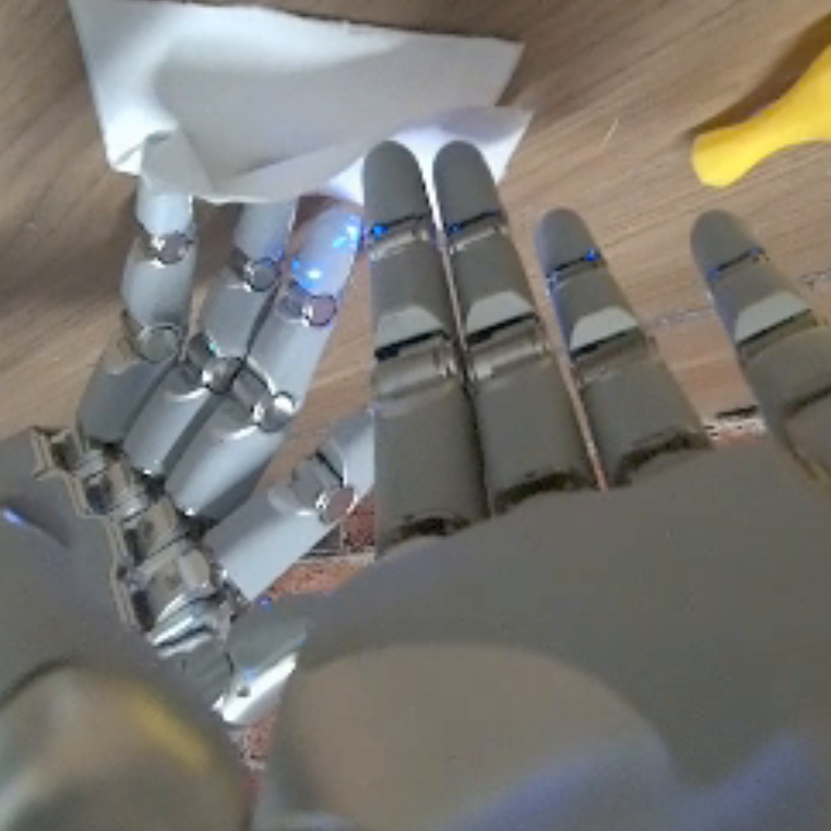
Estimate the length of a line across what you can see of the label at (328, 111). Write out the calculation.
True size ≈ 11.1 cm
Edges: (92, 90), (523, 129)
Size in the image = √((523 - 92)² + (129 - 90)²) = 433 px
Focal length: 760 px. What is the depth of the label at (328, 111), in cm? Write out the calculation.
Distance = focal length · true size / size in the image = 760 · 11.1 / 433 = 19.5 cm
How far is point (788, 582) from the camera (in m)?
0.06
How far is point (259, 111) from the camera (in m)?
0.18
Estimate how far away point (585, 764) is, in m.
0.06
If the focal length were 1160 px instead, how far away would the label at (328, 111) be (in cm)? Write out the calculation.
Distance = focal length · true size / size in the image = 1160 · 11.1 / 433 = 29.7 cm
